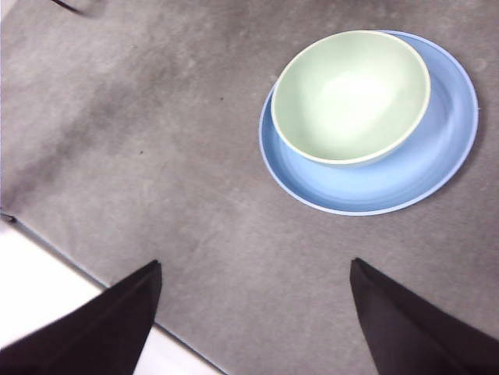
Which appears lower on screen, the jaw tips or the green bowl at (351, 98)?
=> the jaw tips
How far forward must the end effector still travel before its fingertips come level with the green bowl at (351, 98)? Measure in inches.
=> about 11.1 in
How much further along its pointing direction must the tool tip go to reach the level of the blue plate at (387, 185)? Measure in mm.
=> about 204 mm
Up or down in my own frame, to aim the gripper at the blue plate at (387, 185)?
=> down
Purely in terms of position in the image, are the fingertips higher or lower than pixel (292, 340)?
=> higher
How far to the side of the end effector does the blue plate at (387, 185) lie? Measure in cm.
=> 12.3 cm to the right
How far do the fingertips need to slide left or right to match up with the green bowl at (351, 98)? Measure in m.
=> 0.102 m to the right
